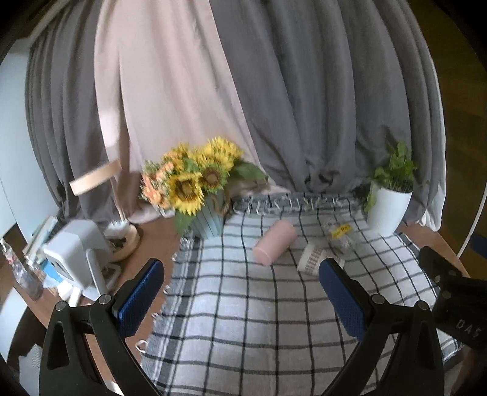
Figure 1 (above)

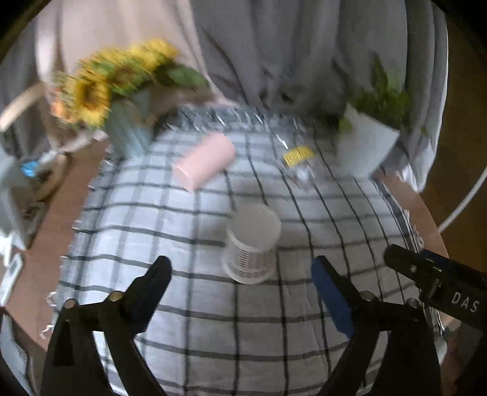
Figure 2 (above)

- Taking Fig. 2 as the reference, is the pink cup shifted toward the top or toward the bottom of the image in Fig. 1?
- Toward the bottom.
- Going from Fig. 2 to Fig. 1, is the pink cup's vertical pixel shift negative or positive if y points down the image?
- Positive.
